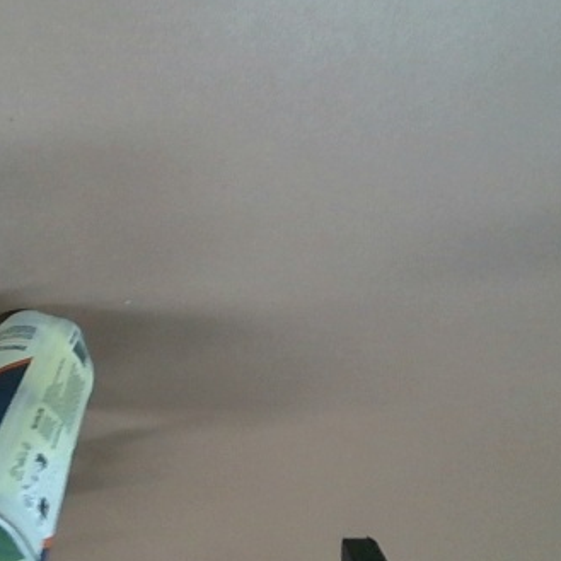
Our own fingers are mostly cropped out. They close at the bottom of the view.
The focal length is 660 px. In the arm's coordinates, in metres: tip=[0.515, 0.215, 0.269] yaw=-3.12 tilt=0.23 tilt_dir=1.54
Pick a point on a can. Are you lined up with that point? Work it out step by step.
Can: pixel (11, 430)
Where the gripper would land: (174, 261)
Gap right in the picture: about -0.069 m
Gap up in the picture: about -0.034 m
Picture right, in the arm's axes = (cos(yaw), sin(yaw)) = (cos(-3.12), sin(-3.12)) = (-1.000, -0.022)
Picture up, in the arm's axes = (-sin(yaw), cos(yaw)) = (0.022, -1.000)
Move = gap right * picture right + gap up * picture up = -0.069 * (-1.000, -0.022) + (-0.034) * (0.022, -1.000) = (0.068, 0.036) m
Target = tip + move = (0.515, 0.215) + (0.068, 0.036) = (0.583, 0.251) m
Distance to move = sqrt(0.068^2 + 0.036^2) = 0.077 m
Lined up (within 0.02 m)? 0.077 >= 0.02, so no
